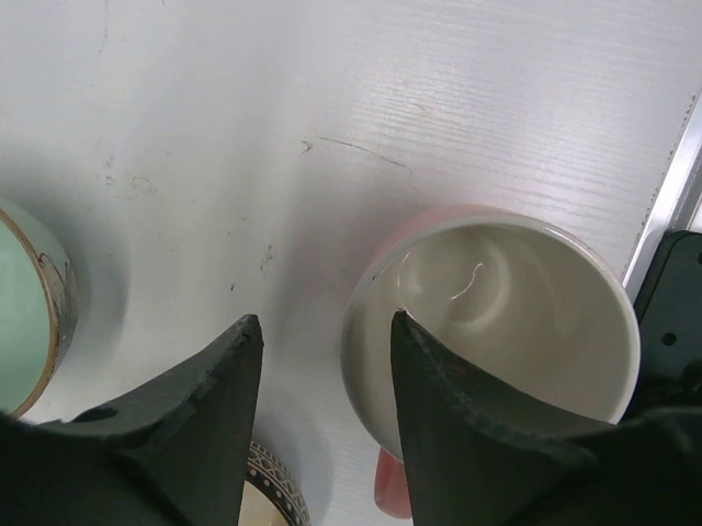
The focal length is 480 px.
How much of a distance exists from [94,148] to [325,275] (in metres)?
0.138

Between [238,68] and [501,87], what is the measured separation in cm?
12.4

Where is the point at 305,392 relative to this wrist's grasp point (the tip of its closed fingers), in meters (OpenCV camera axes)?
(-0.017, 0.051, 0.106)

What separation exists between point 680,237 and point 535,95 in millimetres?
94

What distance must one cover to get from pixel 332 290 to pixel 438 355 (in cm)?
14.0

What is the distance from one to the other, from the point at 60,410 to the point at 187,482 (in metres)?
0.264

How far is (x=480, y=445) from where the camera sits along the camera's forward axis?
5.9cm

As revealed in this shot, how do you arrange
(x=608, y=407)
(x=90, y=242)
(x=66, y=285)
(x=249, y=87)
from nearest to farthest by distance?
(x=608, y=407), (x=66, y=285), (x=249, y=87), (x=90, y=242)

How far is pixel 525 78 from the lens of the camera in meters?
0.216

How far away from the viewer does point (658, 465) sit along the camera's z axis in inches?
1.31

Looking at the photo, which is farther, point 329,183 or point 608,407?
point 329,183

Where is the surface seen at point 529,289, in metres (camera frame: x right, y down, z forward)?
(0.079, 0.012, 0.214)

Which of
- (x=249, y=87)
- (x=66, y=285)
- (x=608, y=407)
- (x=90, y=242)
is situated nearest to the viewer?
(x=608, y=407)

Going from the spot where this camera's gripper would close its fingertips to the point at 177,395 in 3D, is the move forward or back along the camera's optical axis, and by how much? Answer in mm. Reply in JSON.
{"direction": "back", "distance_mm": 67}

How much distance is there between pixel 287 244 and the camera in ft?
0.789

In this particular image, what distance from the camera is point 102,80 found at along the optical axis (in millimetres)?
234

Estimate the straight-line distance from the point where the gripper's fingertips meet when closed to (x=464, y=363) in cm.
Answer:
5.7

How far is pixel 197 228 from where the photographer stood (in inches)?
9.60

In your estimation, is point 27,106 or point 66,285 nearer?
point 66,285

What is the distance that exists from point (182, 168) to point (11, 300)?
0.119 metres

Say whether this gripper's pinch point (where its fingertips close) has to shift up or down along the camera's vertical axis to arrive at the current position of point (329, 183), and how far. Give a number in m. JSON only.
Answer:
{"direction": "up", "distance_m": 0.058}

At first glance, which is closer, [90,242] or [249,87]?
[249,87]

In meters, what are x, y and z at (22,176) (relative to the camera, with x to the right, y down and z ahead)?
(-0.179, -0.047, 0.248)

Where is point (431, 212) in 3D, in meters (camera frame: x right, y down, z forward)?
(0.038, -0.024, 0.230)

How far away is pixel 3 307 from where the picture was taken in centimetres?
24.3

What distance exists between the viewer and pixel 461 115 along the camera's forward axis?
22.1cm

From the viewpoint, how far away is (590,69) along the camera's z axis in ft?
0.697
